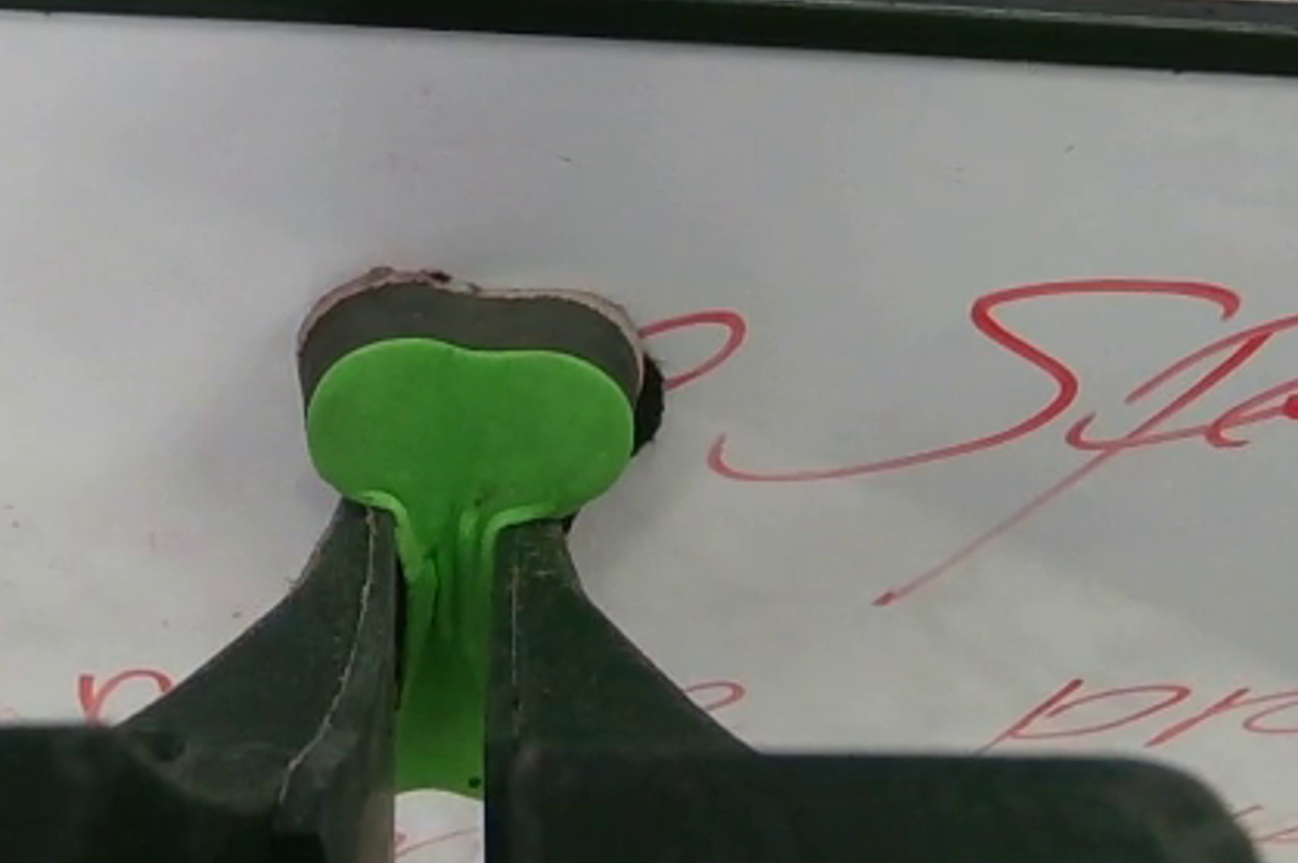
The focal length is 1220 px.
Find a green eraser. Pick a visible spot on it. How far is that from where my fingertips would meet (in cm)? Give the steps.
Where the fingertips would meet: pixel (461, 525), depth ≈ 14.9 cm
Green eraser: pixel (467, 411), depth ≈ 12.8 cm
Forward = object depth - fingertip depth = 12.8 - 14.9 = -2.1 cm
Right of the fingertips ≈ 0.1 cm
Down from the fingertips ≈ -1.5 cm
Distance = √(forward² + right² + down²) = √((-2.1)² + 0.1² + (-1.5)²) = 2.6 cm
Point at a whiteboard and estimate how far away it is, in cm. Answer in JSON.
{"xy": [1082, 436], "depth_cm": 15.7}
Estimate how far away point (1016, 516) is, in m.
0.170
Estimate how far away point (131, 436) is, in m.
0.152
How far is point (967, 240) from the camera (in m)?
0.134
